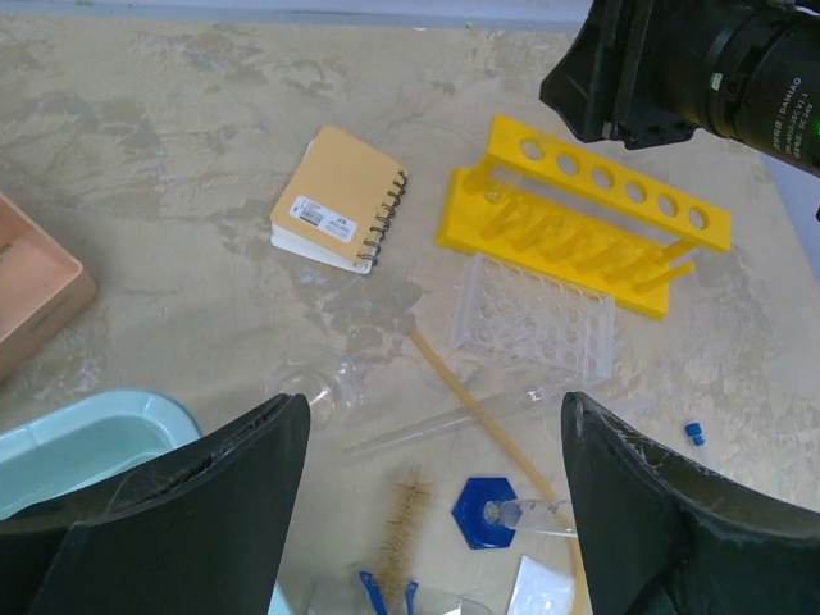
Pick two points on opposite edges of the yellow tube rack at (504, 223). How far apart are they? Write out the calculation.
Real size: about 21.8 cm
Edges: (452, 174), (684, 253)
Apparent size = sqrt((684 - 452)^2 + (253 - 174)^2) = 245 px
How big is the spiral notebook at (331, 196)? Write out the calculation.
Real size: about 8.4 cm
Edges: (290, 180), (391, 220)
Apparent size = sqrt((391 - 290)^2 + (220 - 180)^2) = 109 px
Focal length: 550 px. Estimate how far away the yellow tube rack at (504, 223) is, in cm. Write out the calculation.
Depth = focal length * real size / apparent size = 550 * 21.8 / 245 = 48.9 cm
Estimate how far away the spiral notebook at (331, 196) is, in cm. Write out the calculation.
Depth = focal length * real size / apparent size = 550 * 8.4 / 109 = 42.4 cm
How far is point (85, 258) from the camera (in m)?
0.373
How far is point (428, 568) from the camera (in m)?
0.393
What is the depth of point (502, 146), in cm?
41.6
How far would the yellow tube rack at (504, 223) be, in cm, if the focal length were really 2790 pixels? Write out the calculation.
Depth = focal length * real size / apparent size = 2790 * 21.8 / 245 = 248.3 cm
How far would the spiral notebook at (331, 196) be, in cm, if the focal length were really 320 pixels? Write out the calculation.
Depth = focal length * real size / apparent size = 320 * 8.4 / 109 = 24.7 cm
